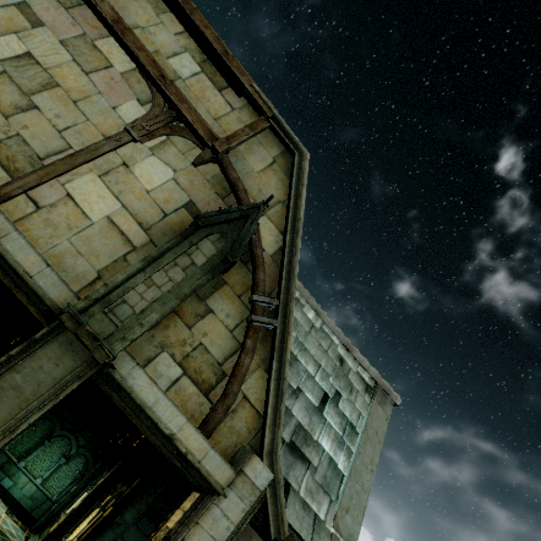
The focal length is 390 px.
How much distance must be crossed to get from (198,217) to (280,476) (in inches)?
180

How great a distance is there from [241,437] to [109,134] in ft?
19.2

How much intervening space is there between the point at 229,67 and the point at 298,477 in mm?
8632

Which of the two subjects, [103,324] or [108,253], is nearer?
[103,324]

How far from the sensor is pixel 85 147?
6.89 meters

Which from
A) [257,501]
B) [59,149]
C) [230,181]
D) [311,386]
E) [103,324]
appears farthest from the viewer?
[311,386]

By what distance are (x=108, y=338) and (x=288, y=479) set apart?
13.6 feet

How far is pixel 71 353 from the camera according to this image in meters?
5.14

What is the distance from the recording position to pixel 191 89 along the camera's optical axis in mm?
8544

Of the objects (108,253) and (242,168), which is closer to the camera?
(108,253)

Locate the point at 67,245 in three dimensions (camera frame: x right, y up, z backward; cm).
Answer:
(-322, 37, -620)

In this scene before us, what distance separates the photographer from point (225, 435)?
624cm

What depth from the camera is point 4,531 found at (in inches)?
435

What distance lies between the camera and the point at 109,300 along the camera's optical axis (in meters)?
5.73

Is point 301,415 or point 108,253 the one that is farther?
point 301,415

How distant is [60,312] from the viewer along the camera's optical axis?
538 centimetres

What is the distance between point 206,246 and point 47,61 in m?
4.27

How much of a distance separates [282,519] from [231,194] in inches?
237

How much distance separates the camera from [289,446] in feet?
24.1

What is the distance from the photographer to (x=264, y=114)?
909cm

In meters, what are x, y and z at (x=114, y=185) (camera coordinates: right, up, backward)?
(-2.73, 1.44, -6.95)

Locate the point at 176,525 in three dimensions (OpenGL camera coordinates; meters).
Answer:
(-1.37, -3.73, -5.28)

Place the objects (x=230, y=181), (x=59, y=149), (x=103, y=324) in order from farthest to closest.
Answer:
(x=230, y=181) > (x=59, y=149) > (x=103, y=324)
